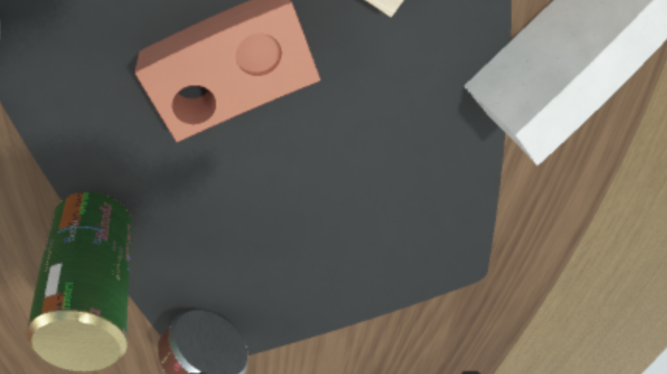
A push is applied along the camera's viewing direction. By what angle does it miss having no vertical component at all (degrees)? 49°
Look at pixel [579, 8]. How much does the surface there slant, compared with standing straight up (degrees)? 0°
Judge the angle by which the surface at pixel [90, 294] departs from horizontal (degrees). 90°
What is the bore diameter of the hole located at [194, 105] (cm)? 3 cm
